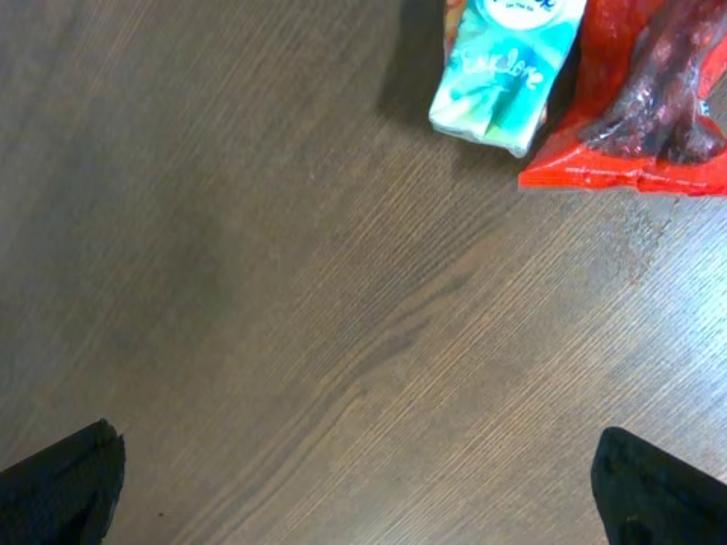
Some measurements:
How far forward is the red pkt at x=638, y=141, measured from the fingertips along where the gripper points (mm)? 156 mm
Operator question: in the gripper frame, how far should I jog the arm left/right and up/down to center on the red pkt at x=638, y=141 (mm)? right: 128 mm / up: 32 mm
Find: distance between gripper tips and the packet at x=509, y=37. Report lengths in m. 0.216 m
